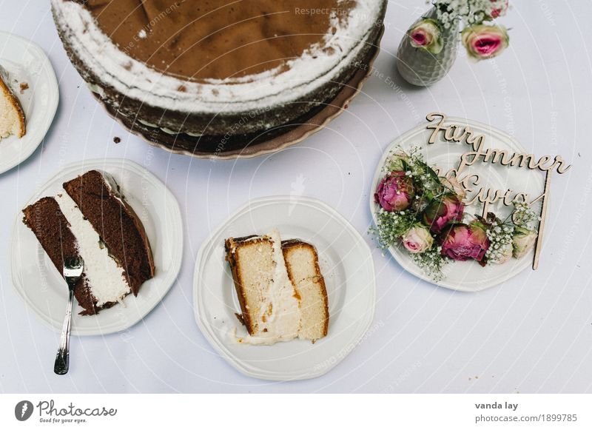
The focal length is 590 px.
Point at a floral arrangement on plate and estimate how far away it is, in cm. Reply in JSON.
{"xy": [443, 218], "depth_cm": 59.1}
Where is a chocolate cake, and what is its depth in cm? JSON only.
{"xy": [94, 238], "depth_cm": 60.9}
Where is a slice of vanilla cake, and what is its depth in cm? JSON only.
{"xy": [277, 289], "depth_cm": 60.6}
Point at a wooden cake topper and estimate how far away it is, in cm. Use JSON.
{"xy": [495, 158], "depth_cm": 62.3}
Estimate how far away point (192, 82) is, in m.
0.49
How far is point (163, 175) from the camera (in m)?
0.63
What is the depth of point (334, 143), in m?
0.64
